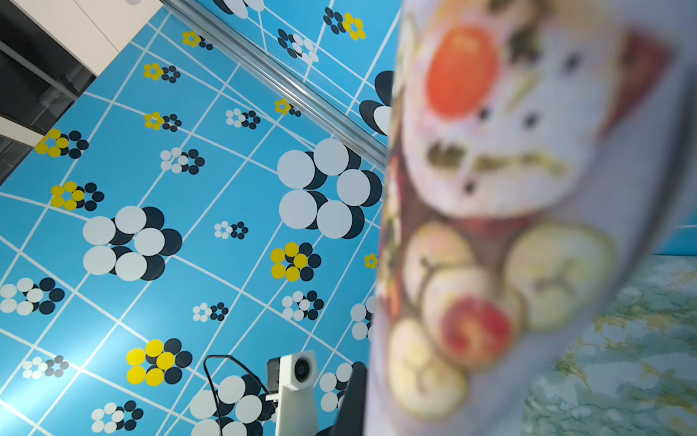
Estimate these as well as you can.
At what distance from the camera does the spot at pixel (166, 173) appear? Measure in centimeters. About 55.8 cm
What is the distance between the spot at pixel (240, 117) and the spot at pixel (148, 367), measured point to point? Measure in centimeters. About 46.1 cm
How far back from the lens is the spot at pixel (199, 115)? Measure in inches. About 22.7 in
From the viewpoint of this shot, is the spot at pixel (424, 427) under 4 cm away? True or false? False
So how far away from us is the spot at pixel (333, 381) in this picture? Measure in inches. About 24.1 in
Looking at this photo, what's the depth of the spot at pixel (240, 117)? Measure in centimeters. About 59.3 cm
